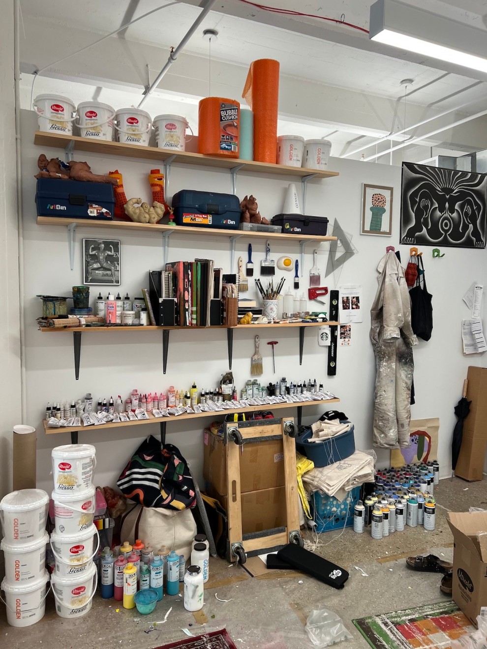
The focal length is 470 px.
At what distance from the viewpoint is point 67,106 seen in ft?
8.59

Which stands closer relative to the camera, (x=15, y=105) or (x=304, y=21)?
(x=15, y=105)

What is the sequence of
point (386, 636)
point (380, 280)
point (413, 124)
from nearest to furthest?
point (386, 636) < point (380, 280) < point (413, 124)

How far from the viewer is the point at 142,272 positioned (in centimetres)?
307

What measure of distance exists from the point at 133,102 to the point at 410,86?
3012mm

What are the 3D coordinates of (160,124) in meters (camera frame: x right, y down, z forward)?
(-0.51, -1.23, 2.89)

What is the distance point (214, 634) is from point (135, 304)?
6.02 feet

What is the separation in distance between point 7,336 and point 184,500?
137 cm

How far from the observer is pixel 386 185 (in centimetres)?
385

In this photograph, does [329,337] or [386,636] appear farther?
[329,337]

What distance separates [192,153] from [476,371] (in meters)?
3.14

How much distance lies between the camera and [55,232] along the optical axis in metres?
2.81

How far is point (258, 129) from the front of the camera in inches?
124

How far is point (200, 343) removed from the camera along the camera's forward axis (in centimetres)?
328

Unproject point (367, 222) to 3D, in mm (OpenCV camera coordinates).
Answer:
(1001, -823, 3783)

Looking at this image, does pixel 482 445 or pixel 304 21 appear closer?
pixel 304 21

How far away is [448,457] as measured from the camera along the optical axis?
4289 mm

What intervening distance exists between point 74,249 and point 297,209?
1580mm

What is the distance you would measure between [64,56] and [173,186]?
1.86 m

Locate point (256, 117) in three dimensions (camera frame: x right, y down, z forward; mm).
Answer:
(84, -1390, 3152)

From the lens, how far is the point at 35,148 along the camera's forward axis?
2.75m

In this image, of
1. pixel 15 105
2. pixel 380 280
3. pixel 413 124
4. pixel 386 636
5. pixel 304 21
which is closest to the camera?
pixel 386 636

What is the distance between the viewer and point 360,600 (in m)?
2.49
